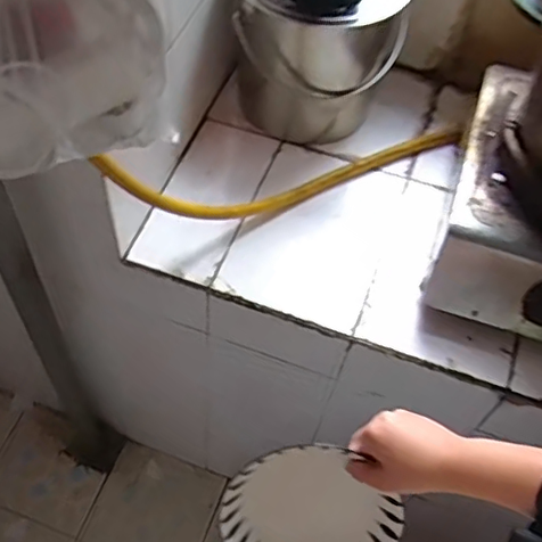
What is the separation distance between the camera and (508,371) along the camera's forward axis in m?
0.830

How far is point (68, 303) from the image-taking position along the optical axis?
1.028 m

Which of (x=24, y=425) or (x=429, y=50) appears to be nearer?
(x=429, y=50)

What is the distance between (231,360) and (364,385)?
0.218 metres

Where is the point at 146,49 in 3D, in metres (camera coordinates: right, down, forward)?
(-0.112, -0.191, 0.597)

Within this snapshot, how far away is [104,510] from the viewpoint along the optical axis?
1.329 metres

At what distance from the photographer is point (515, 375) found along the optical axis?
828 mm

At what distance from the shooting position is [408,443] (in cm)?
55.2

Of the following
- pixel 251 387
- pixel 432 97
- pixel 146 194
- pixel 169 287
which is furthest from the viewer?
pixel 432 97

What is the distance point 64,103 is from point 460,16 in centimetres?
73.5

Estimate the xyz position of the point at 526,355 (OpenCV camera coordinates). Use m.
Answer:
(0.322, 0.113, 0.836)

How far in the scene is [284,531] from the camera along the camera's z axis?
0.644m

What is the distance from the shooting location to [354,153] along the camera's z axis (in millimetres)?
1106

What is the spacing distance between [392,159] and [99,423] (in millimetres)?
886

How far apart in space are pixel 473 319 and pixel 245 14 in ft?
1.655

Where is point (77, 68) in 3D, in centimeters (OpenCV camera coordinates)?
(-16.4, -16.5, 56.1)

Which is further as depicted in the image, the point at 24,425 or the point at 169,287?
the point at 24,425

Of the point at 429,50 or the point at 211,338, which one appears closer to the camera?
the point at 211,338

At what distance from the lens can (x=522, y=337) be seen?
835 millimetres

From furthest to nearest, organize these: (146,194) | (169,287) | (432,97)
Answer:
(432,97), (169,287), (146,194)

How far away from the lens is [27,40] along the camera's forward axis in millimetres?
523

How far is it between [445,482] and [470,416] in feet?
1.111

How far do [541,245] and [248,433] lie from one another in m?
0.621
